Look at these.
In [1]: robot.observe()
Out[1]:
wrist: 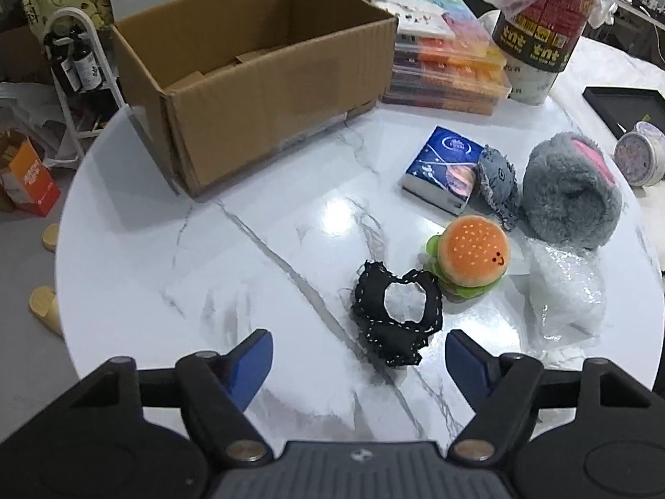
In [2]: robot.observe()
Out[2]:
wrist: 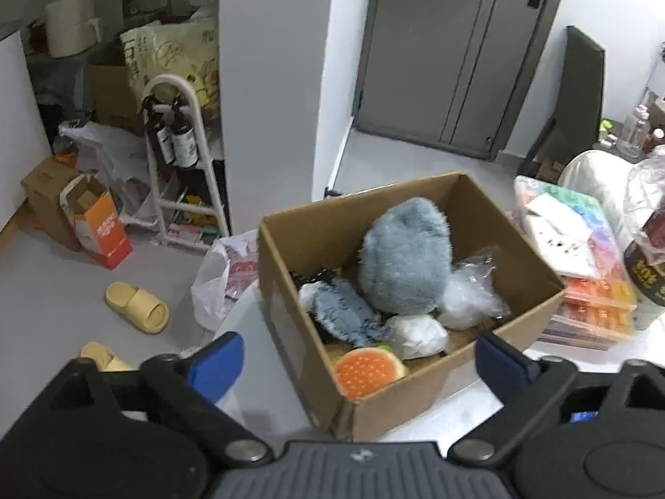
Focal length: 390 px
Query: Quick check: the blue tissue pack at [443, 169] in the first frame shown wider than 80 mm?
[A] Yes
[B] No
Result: [B] No
